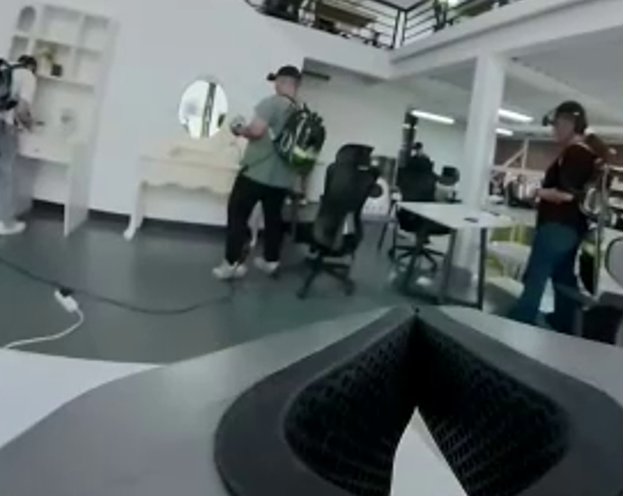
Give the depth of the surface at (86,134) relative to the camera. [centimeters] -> 293.5 centimeters
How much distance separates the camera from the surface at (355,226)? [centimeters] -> 261.9 centimeters
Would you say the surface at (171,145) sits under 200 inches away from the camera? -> Yep
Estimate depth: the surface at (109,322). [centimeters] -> 194.4 centimeters
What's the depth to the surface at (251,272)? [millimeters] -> 2926 millimeters
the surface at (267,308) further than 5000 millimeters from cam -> Nope
